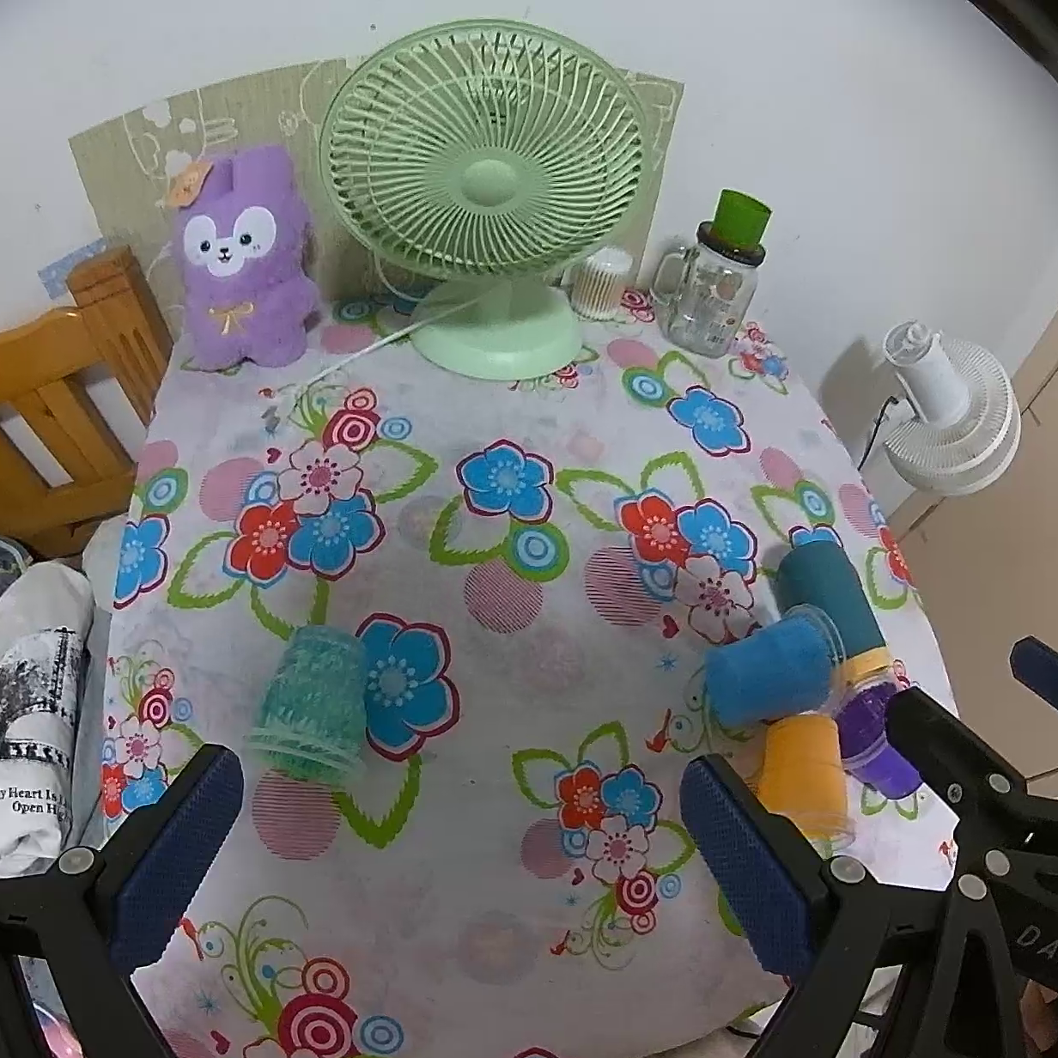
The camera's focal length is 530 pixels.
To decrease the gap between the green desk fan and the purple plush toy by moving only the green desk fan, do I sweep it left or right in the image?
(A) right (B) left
B
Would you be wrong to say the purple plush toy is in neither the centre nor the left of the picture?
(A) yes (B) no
A
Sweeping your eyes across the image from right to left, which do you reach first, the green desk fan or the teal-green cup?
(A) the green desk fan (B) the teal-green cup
A
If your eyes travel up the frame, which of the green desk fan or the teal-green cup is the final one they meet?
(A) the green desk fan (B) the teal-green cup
A
